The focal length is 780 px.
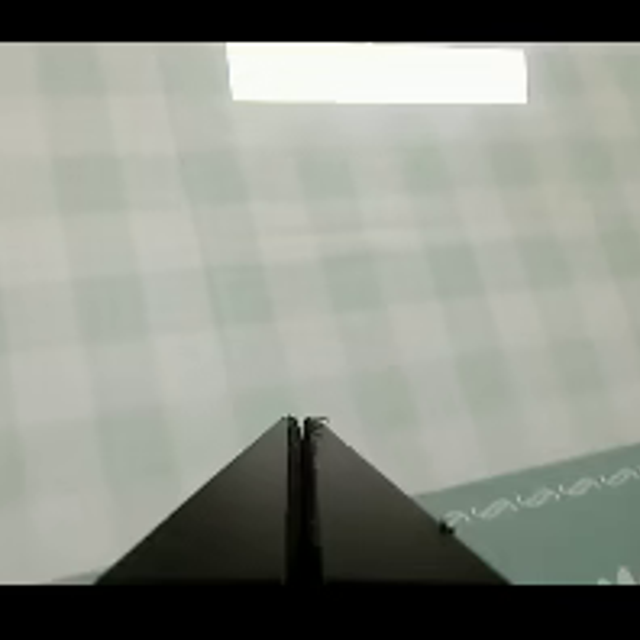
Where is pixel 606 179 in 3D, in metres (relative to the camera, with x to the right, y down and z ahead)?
(0.225, -0.111, 0.613)

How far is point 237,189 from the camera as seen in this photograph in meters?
0.493

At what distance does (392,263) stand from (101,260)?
18.8cm

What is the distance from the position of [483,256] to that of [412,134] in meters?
0.102

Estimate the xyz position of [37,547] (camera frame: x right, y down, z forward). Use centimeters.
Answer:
(-14.2, 11.5, 38.8)

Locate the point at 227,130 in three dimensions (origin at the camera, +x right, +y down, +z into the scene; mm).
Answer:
(-60, -123, 504)

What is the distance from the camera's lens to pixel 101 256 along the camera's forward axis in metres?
0.448

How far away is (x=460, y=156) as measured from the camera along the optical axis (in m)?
0.567

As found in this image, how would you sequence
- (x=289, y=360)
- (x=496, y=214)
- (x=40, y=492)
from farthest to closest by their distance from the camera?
(x=496, y=214)
(x=289, y=360)
(x=40, y=492)

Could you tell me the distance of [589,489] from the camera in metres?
0.515

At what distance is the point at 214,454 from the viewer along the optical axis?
43.5 cm

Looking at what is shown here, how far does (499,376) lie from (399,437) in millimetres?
89

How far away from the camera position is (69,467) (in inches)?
15.97

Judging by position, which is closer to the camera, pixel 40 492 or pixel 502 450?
pixel 40 492

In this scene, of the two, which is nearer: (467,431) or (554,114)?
(467,431)

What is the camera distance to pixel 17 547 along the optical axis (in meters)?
0.385

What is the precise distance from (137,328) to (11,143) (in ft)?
0.429

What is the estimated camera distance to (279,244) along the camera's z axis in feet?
1.613

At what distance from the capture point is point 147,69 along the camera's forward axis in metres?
0.497

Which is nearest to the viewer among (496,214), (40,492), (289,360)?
(40,492)

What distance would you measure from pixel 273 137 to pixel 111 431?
0.221m

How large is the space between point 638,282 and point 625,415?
108 millimetres

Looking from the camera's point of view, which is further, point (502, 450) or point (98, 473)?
point (502, 450)
